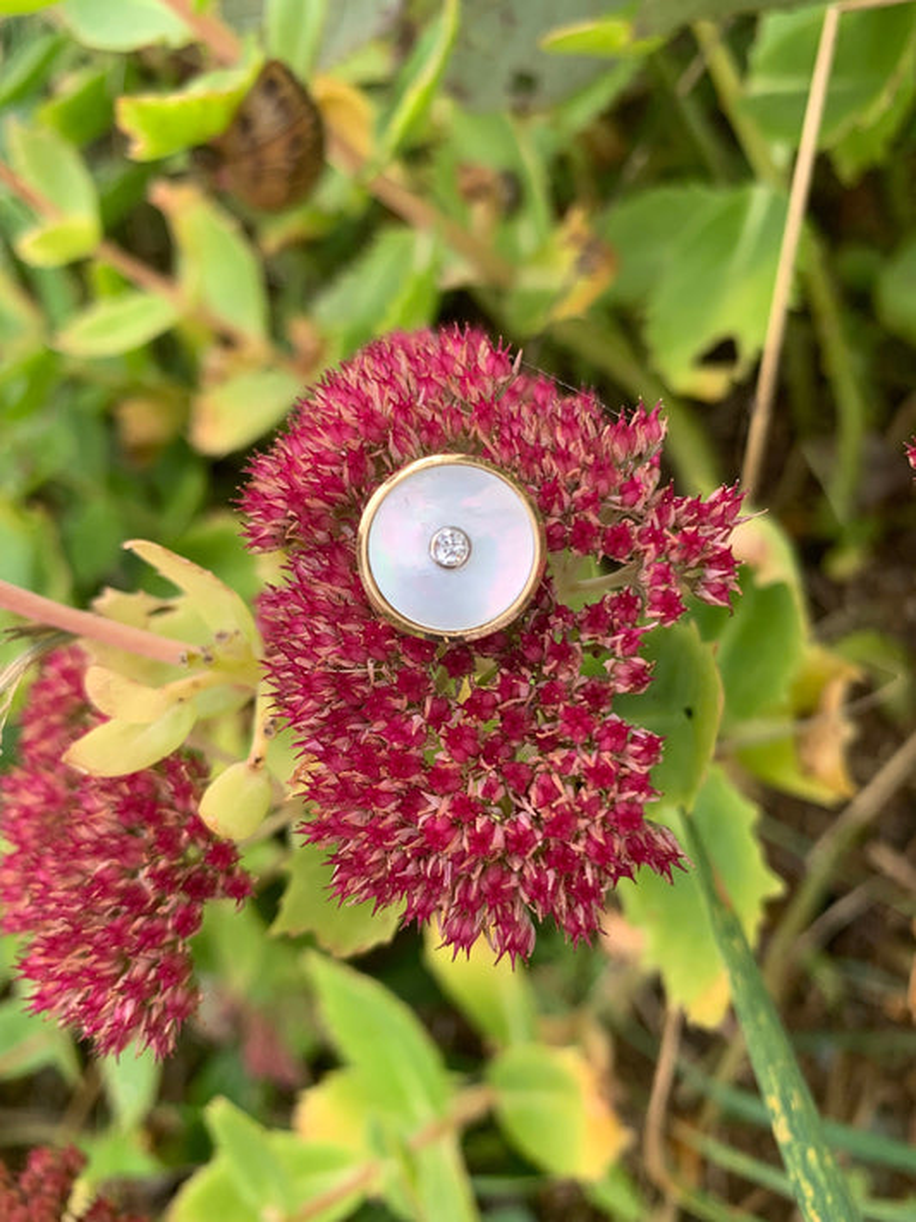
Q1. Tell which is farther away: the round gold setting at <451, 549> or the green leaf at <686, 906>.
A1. The green leaf.

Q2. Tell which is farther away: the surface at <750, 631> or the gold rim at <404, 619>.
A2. The surface at <750, 631>.

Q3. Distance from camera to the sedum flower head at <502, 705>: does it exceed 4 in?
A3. Yes.

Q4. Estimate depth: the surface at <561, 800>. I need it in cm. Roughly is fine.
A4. About 19 cm.

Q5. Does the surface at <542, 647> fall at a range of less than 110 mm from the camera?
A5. No.

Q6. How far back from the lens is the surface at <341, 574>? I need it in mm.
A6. About 201 mm.

